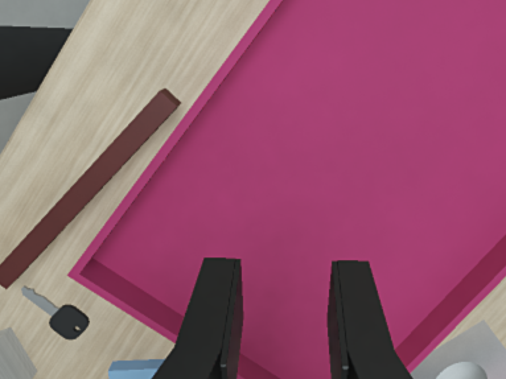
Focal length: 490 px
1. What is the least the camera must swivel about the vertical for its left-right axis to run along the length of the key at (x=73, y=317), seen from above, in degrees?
44 deg
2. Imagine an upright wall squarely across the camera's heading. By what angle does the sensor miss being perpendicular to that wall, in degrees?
18 deg
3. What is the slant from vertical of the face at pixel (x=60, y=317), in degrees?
89 deg
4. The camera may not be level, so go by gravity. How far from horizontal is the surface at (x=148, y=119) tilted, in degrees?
0 deg
